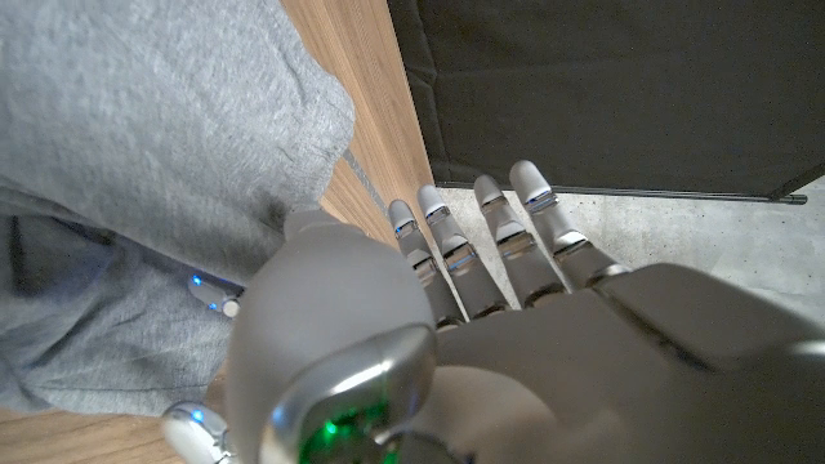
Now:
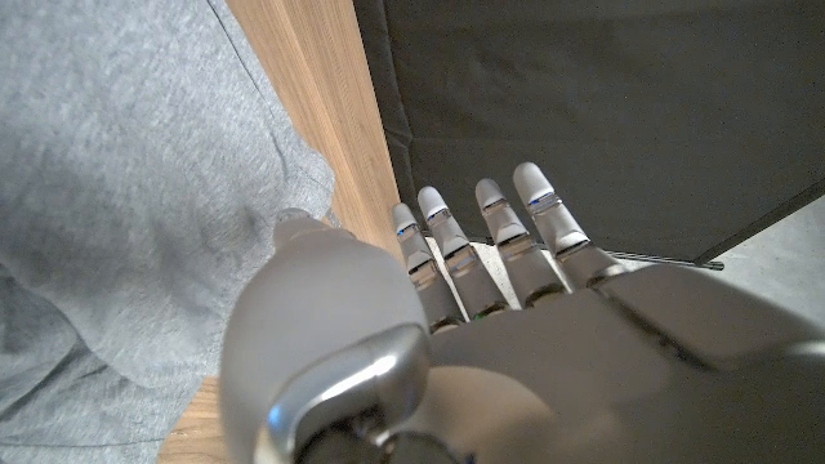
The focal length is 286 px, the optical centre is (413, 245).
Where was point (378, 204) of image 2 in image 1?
[402, 153]
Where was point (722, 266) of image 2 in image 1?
[805, 199]
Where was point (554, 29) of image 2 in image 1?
out of view
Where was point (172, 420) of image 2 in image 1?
[214, 367]
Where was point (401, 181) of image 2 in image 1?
[425, 124]
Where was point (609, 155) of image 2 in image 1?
[671, 71]
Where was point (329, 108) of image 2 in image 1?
[344, 40]
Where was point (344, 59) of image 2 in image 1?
out of view
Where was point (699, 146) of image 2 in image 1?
[796, 45]
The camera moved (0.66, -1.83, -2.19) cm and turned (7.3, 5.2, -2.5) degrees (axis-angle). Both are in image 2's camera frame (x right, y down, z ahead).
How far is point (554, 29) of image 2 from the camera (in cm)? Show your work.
Same point in image 1: out of view, so can't triangulate
Estimated depth ≈ 38.4 cm
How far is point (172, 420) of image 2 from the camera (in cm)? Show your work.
Same point in image 1: (214, 367)
Lens distortion: small, but non-square pixels can throw off triangulation
Estimated depth ≈ 22.3 cm
